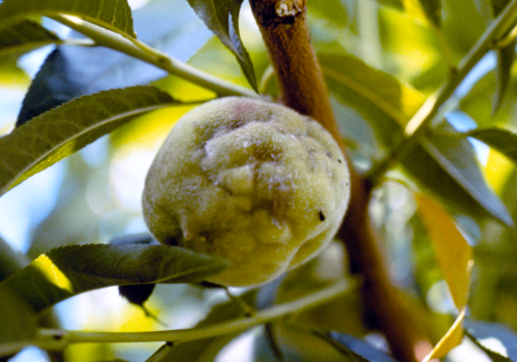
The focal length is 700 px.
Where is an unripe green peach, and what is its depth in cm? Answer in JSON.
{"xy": [248, 188], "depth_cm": 15.1}
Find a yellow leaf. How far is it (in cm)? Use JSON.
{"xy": [448, 247], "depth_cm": 19.4}
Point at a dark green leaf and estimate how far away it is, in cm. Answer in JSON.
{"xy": [372, 86], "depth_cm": 21.4}
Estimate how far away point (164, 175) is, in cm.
15.6
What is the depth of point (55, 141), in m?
0.159
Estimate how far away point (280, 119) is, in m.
0.163
